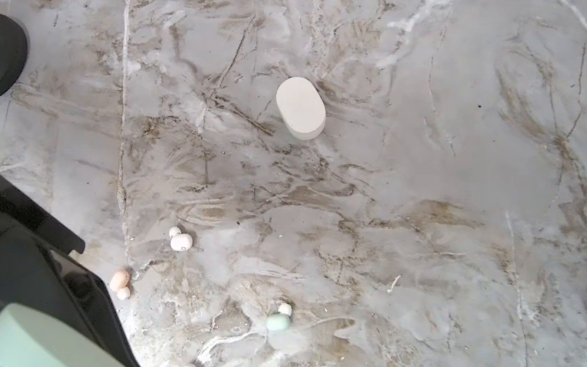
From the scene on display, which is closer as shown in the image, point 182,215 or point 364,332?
point 364,332

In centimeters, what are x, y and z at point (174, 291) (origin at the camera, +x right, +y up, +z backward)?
(-11.9, -10.0, -37.8)

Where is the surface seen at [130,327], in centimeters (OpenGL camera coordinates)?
(-16.2, -13.3, -37.1)

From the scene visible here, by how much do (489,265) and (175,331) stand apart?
29.3 centimetres

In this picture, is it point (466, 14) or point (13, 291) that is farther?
point (466, 14)

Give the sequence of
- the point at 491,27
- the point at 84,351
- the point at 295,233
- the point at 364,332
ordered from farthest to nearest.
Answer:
the point at 491,27, the point at 295,233, the point at 364,332, the point at 84,351

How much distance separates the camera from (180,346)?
364 millimetres

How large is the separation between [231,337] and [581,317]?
297 mm

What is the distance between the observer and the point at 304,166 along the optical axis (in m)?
0.402

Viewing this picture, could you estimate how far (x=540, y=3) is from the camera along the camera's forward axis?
0.429m

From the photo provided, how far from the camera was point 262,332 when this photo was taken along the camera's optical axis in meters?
0.362

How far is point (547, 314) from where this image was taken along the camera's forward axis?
351mm

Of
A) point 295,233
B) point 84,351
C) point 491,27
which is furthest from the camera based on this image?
point 491,27

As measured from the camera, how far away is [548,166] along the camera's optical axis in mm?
384

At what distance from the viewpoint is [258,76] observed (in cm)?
43.4

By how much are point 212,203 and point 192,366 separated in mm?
146

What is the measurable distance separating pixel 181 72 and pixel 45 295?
360 millimetres

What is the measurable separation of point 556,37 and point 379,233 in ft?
0.831

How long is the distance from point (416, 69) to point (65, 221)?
400mm

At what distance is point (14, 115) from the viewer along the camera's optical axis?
44.8 centimetres

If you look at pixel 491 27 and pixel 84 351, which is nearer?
pixel 84 351

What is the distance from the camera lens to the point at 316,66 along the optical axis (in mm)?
431

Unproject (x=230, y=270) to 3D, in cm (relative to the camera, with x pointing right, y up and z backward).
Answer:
(-6.3, -8.0, -37.9)
